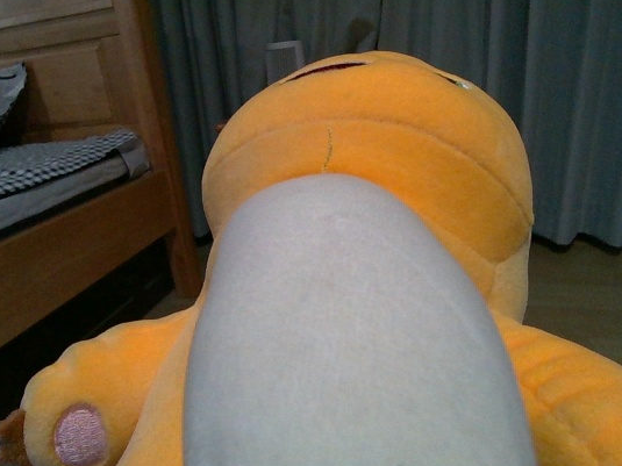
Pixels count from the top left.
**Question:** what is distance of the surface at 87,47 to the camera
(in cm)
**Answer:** Around 106 cm.

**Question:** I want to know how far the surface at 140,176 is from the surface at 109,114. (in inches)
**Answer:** Around 8 in.

